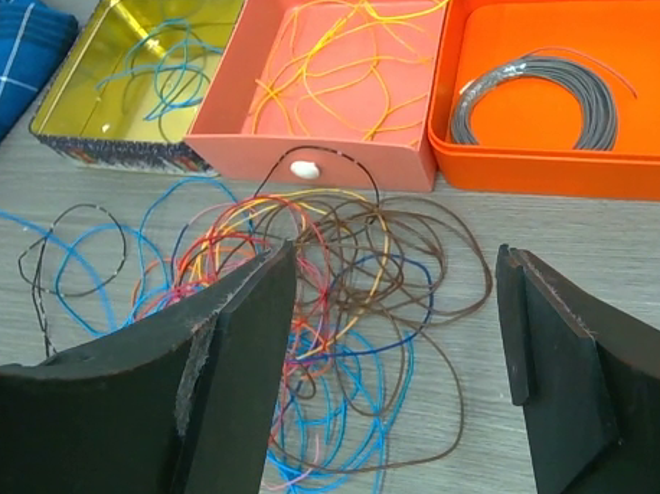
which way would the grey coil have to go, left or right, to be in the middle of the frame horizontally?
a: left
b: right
a: left
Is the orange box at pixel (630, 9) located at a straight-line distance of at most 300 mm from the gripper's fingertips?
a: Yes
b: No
b: No
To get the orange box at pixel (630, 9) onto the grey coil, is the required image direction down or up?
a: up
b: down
b: down
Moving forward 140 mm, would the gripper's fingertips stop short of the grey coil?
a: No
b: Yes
b: Yes
